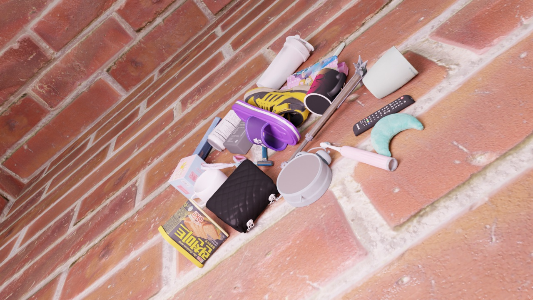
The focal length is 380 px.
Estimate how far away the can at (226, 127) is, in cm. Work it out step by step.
Edges: (237, 116), (212, 146)
True size parallel to the image plane ~ 13.1 cm
Size in pixels = sqrt((237 - 212)**2 + (146 - 116)**2) = 39 px
Distance = focal length * true size / size in pixels = 380 * 13.1 / 39 = 127.6 cm
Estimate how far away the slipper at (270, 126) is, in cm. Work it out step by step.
Edges: (232, 109), (300, 136)
True size parallel to the image plane ~ 19.9 cm
Size in pixels = sqrt((300 - 232)**2 + (136 - 109)**2) = 73 px
Distance = focal length * true size / size in pixels = 380 * 19.9 / 73 = 103.6 cm
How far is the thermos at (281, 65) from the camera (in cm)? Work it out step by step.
Edges: (298, 34), (259, 87)
True size parallel to the image plane ~ 22.2 cm
Size in pixels = sqrt((298 - 259)**2 + (87 - 34)**2) = 66 px
Distance = focal length * true size / size in pixels = 380 * 22.2 / 66 = 127.8 cm
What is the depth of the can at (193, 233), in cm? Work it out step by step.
Edges: (173, 214), (213, 253)
True size parallel to the image plane ~ 13.1 cm
Size in pixels = sqrt((213 - 173)**2 + (253 - 214)**2) = 56 px
Distance = focal length * true size / size in pixels = 380 * 13.1 / 56 = 88.9 cm
